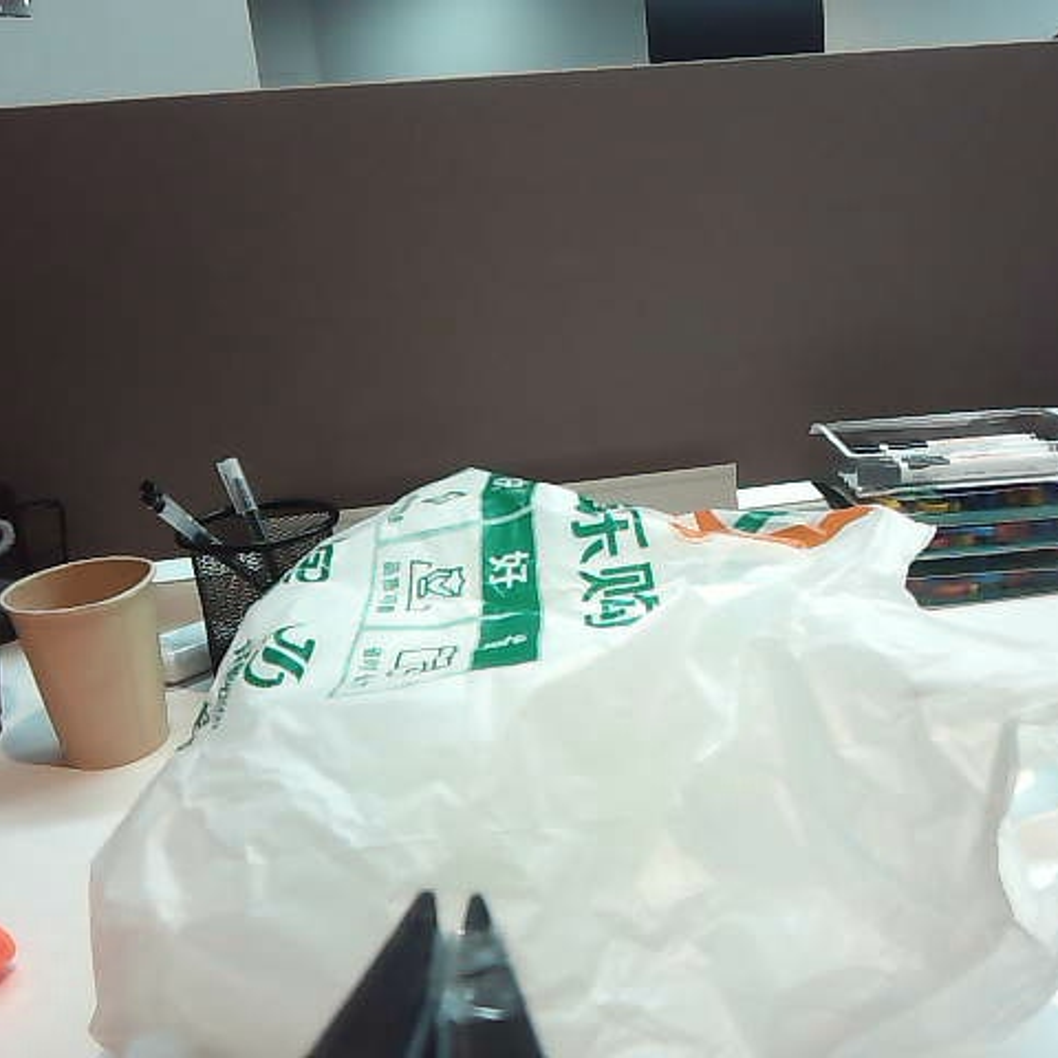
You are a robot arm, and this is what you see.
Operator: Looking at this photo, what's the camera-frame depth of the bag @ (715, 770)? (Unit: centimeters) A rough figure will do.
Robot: 28 cm
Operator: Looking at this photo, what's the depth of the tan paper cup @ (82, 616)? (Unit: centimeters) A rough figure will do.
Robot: 48 cm
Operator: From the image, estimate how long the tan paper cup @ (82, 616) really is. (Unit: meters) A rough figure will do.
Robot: 0.11 m
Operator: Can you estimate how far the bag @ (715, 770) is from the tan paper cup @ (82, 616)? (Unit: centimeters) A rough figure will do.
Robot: 34 cm
